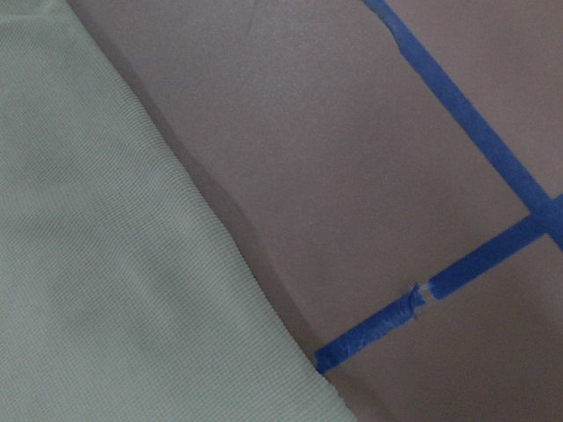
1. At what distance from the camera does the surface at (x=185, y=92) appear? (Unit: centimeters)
Close to 21.7 cm.
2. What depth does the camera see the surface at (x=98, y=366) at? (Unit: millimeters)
That's 199 mm.
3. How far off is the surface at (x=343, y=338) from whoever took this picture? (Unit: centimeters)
18.0 cm.
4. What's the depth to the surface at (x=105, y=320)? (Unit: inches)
Close to 8.0 in.
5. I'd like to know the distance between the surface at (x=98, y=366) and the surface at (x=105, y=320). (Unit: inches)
approx 0.9 in
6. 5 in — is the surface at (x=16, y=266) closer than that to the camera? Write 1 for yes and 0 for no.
0
